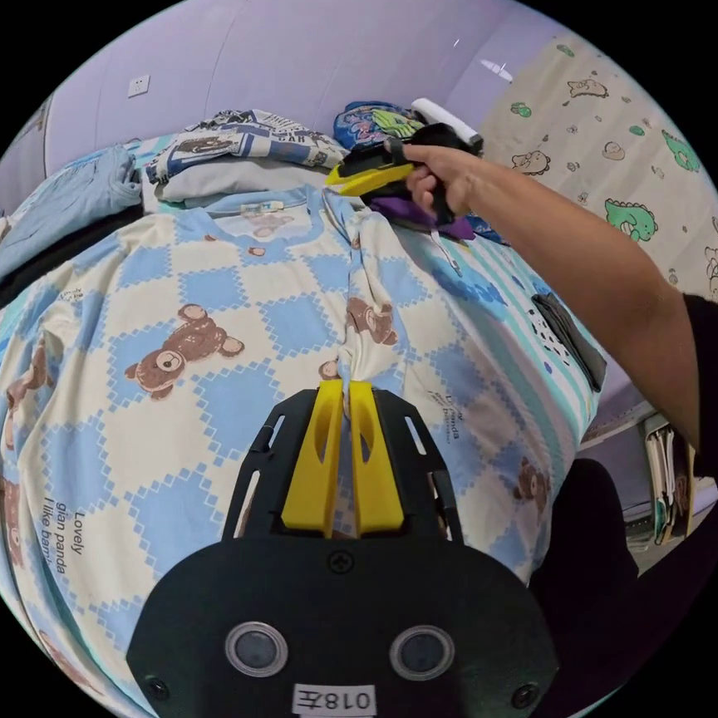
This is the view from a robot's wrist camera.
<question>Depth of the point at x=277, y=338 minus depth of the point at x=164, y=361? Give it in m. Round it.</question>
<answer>0.07</answer>
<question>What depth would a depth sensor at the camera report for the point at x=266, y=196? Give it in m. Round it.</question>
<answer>0.37</answer>
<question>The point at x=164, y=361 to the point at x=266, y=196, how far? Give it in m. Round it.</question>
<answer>0.37</answer>
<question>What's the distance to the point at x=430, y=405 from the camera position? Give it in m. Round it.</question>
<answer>0.25</answer>
